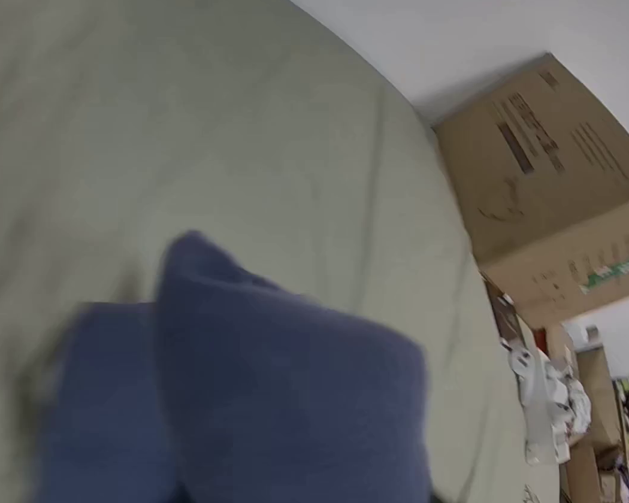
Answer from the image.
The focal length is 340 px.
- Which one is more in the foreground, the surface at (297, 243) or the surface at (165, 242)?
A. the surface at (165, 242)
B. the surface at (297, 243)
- A
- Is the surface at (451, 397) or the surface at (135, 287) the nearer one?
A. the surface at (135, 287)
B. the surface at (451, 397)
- A
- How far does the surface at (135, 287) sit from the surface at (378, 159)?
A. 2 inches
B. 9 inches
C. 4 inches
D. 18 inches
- D
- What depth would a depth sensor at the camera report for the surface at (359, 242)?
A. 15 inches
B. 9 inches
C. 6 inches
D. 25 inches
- A
